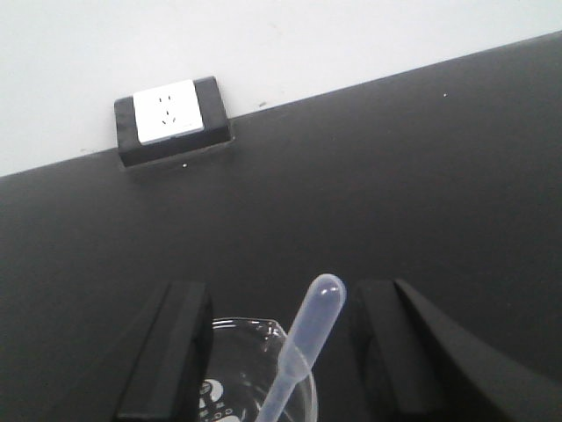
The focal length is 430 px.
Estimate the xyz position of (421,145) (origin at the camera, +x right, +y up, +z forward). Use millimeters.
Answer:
(150, 55, 465)

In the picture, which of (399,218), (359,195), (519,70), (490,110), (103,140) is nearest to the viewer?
(399,218)

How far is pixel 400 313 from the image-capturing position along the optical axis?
10.3cm

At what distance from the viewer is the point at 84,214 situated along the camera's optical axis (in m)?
0.488

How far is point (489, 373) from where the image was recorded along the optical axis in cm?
8.2

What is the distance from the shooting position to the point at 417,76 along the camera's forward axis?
0.641m

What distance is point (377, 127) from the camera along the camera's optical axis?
0.525m

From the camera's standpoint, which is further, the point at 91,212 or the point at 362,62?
the point at 362,62

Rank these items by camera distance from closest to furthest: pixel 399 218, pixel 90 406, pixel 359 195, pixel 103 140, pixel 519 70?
pixel 90 406 < pixel 399 218 < pixel 359 195 < pixel 519 70 < pixel 103 140

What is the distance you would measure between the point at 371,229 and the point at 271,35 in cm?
37.0

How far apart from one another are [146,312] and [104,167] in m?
0.540

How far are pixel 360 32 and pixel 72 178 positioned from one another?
45.1 cm

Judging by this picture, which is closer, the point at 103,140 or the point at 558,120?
the point at 558,120

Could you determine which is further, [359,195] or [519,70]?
[519,70]

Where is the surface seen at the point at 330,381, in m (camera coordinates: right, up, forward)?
(0.028, -0.103, 0.243)

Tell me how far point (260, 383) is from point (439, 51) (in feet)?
2.035

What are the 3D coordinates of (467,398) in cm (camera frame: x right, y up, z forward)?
(3.7, -4.0, 8.6)

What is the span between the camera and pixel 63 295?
370 mm

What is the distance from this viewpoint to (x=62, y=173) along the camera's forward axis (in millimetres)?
605

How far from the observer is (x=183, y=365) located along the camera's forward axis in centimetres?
8.0

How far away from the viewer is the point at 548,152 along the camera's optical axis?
1.318 feet

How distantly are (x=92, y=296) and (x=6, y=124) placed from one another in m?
0.380

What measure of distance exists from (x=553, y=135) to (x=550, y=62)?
8.39 inches
